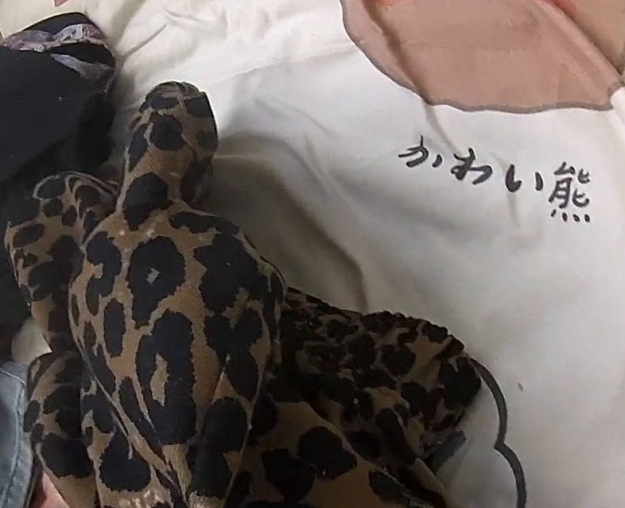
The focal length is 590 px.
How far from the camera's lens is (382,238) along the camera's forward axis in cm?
29.0

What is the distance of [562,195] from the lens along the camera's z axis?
0.24 metres

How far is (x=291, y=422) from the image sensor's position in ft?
0.47

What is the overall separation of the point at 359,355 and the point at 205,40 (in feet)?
0.92

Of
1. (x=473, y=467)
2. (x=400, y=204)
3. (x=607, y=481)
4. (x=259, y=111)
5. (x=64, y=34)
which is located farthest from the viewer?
(x=64, y=34)

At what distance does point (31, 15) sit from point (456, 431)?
1.773 feet

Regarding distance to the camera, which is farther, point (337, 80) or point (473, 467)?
point (337, 80)

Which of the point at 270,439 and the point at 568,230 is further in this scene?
the point at 568,230

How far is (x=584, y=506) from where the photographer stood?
20.2cm

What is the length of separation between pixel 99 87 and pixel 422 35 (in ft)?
0.79

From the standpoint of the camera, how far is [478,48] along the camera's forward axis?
0.921ft

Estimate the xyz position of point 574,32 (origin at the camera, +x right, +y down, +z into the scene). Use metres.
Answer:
(0.124, -0.107, 0.242)

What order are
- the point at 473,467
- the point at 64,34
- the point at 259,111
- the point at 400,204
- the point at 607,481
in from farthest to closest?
the point at 64,34 → the point at 259,111 → the point at 400,204 → the point at 473,467 → the point at 607,481

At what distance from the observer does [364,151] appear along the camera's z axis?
30.9cm

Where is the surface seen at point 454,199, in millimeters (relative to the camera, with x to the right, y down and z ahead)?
(67, -27, 273)

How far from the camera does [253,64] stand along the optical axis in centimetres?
37.4

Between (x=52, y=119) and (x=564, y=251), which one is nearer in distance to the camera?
(x=564, y=251)

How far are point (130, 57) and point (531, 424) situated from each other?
409mm

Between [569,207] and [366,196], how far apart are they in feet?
0.34

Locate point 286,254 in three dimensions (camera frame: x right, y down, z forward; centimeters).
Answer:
(-1.4, 0.0, 32.0)

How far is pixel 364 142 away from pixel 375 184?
0.084 feet

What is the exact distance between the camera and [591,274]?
8.93 inches

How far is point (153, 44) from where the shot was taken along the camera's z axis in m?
0.45
